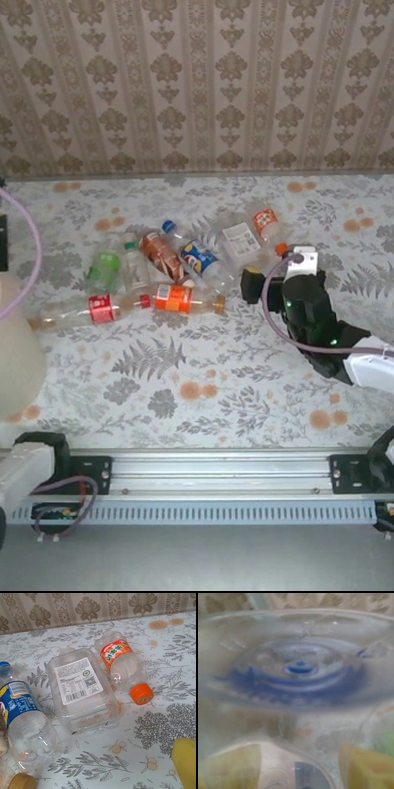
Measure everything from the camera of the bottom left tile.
what's the side-to-side gap from the fingers to the bottles seen at <81, 687>
(Unit: cm)
Answer:
Right: 0.5 cm.
Forward gap along the approach axis between gripper tips and the bottles seen at <81, 687>? (Unit: cm)
Answer:
17.4 cm.
